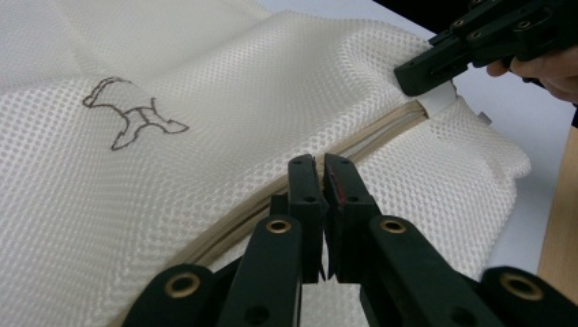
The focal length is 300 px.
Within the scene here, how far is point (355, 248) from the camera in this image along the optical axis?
79mm

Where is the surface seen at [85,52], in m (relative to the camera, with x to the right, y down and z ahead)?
(-0.176, -0.096, 0.254)

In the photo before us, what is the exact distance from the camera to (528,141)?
32.3cm

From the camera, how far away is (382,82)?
0.19 metres

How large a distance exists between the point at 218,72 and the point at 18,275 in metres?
0.19

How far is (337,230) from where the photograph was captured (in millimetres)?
81

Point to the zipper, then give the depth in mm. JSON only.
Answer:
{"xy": [381, 128], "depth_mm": 179}

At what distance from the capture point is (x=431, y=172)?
0.18 m

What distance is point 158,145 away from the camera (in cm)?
19.0

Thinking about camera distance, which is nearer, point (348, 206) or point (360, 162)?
point (348, 206)

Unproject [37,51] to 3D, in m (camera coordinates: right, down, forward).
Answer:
(-0.208, -0.093, 0.243)

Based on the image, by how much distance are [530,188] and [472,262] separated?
179mm

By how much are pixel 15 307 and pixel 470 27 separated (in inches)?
11.52

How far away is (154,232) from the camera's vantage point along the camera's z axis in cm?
13.0

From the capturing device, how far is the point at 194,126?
0.21 metres

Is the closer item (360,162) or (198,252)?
(198,252)

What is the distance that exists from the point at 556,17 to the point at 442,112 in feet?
0.24

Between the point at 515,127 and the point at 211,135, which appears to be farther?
the point at 515,127
